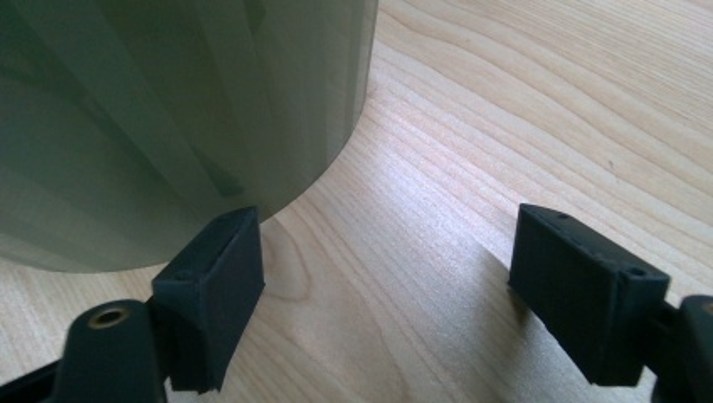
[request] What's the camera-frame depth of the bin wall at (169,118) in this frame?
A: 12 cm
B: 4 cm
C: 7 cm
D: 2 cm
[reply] C: 7 cm
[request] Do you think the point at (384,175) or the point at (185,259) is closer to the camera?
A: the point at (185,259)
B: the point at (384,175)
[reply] A: the point at (185,259)
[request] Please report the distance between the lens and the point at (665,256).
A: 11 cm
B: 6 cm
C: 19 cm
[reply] A: 11 cm
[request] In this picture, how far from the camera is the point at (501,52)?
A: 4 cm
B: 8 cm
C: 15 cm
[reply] C: 15 cm
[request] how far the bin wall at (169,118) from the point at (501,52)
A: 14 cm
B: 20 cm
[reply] A: 14 cm
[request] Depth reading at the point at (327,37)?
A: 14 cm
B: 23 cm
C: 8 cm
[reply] C: 8 cm
